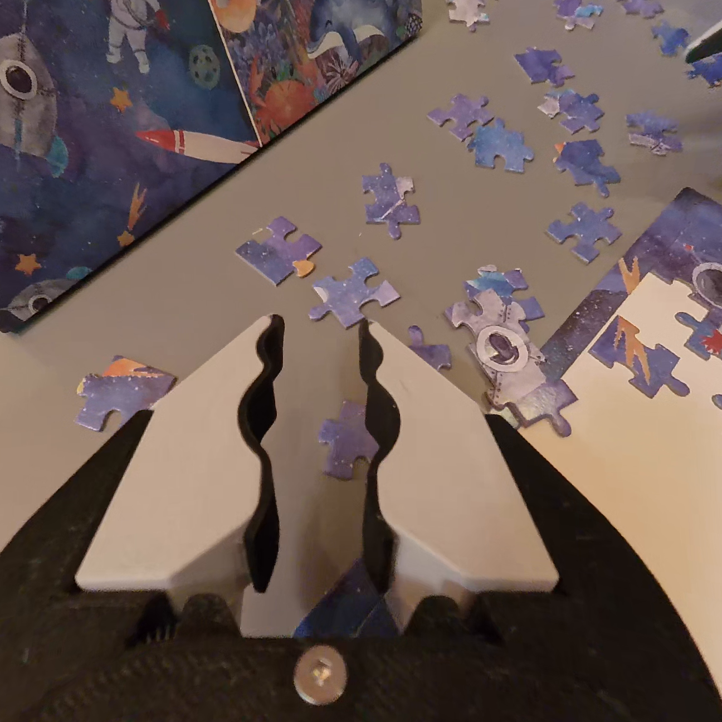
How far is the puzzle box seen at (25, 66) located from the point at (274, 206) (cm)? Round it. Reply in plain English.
The distance is about 11 cm.

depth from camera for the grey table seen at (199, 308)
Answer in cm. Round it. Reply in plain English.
19 cm from the camera.

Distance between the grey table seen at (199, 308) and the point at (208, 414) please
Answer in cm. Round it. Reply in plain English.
Roughly 11 cm.

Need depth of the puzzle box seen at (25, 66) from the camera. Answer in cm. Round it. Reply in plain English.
Estimated at 15 cm.

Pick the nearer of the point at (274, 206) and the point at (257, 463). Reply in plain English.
The point at (257, 463) is the nearer one.

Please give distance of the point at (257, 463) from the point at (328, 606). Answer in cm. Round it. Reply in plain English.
9 cm

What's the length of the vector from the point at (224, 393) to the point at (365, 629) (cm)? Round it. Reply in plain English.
I'd say 10 cm.

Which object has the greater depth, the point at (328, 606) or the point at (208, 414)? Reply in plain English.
That would be the point at (328, 606).

